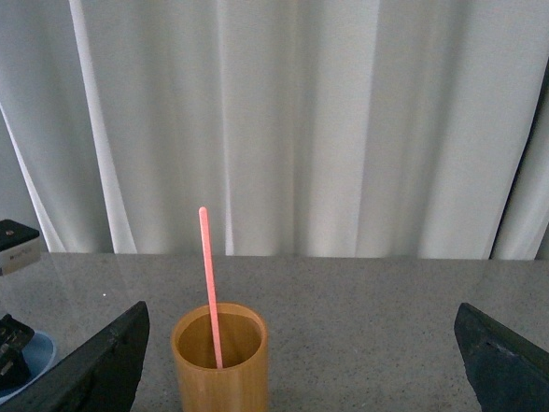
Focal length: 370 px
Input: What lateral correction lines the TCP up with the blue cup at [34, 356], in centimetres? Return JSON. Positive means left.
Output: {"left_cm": 22.3}
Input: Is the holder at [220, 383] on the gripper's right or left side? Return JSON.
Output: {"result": "left"}
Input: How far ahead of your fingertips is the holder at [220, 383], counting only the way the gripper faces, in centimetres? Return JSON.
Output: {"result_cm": 11.1}
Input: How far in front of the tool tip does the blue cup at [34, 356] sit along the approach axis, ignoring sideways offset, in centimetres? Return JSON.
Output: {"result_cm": 16.1}
